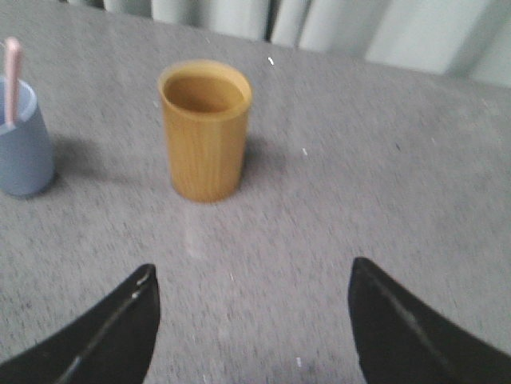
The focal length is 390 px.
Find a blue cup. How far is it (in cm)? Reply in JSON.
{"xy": [27, 168], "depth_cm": 37.5}
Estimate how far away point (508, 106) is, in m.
0.591
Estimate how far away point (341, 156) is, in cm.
49.1
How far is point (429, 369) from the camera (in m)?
0.069
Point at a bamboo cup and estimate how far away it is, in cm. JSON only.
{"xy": [206, 95], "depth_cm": 38.5}
